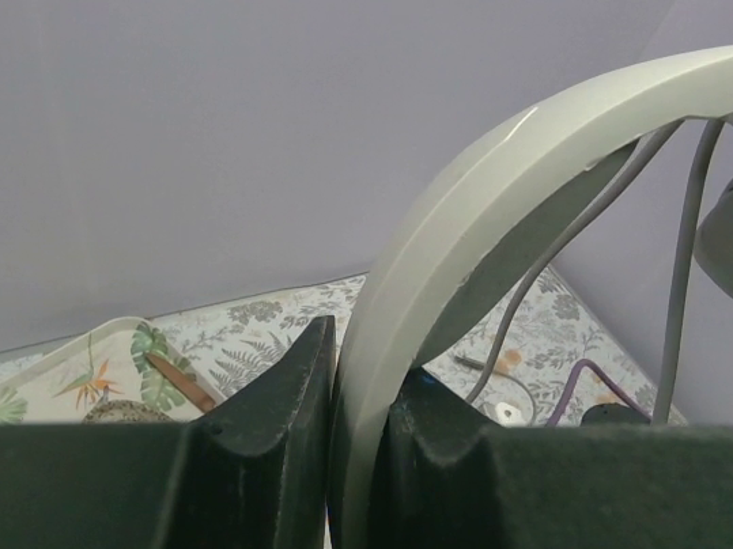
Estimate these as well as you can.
Is the camera closer to pixel (61, 216) than to pixel (370, 381)?
(A) No
(B) Yes
(A) No
how far is pixel (435, 201) from pixel (197, 105) in real life
(A) 543 mm
(B) 909 mm
(C) 1521 mm
(A) 543 mm
Check: pixel (192, 83) nearer than 860 mm to camera?
(A) Yes
(B) No
(A) Yes
the depth at pixel (435, 201)?
(A) 146 mm
(B) 325 mm
(C) 218 mm
(D) 98 mm
(D) 98 mm
How far back from the lens is pixel (458, 318)?
(A) 75 mm
(B) 167 mm
(C) 50 mm
(D) 112 mm
(D) 112 mm
What is the true 3D distance from pixel (370, 381) to pixel (61, 216)?
(A) 613 mm
(B) 934 mm
(C) 1422 mm
(A) 613 mm
What is the distance between the camera and pixel (197, 105)?
(A) 1159 mm
(B) 2341 mm
(C) 574 mm
(D) 4726 mm
(C) 574 mm
Guess how far pixel (384, 271) is from the lens.
(A) 101 mm
(B) 54 mm
(A) 101 mm
